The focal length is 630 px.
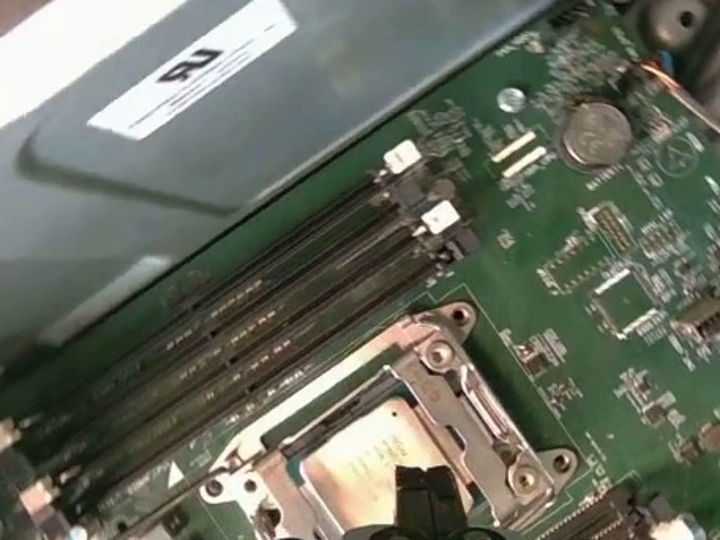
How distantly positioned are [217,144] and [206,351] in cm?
9.0

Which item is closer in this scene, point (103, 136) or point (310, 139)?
point (103, 136)

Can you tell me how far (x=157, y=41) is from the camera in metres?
0.07

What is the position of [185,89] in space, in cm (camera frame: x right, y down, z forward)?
(-2.6, -2.7, 9.2)

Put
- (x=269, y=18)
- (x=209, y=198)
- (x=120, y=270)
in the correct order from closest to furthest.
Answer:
(x=269, y=18)
(x=209, y=198)
(x=120, y=270)

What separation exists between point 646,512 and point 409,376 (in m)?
0.08

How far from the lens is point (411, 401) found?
7.52 inches

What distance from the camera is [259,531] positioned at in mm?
196

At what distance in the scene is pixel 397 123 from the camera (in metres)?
0.20

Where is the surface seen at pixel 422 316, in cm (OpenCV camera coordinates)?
(1.9, 1.4, 19.3)

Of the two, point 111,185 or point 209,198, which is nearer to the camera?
point 111,185

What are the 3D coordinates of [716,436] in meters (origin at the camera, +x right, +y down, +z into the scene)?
(0.111, 0.052, 0.190)

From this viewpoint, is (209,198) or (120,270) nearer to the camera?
(209,198)

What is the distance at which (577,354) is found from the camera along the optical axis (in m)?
0.19

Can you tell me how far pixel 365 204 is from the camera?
7.56 inches

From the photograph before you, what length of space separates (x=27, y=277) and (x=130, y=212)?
1.09 inches

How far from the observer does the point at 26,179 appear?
0.09 meters

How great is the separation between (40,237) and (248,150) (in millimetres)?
48

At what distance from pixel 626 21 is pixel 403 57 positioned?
10.2cm

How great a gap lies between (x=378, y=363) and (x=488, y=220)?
56 mm

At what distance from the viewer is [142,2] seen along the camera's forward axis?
0.226 feet

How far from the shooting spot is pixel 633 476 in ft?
0.64

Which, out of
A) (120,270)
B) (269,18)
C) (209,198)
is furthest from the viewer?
(120,270)
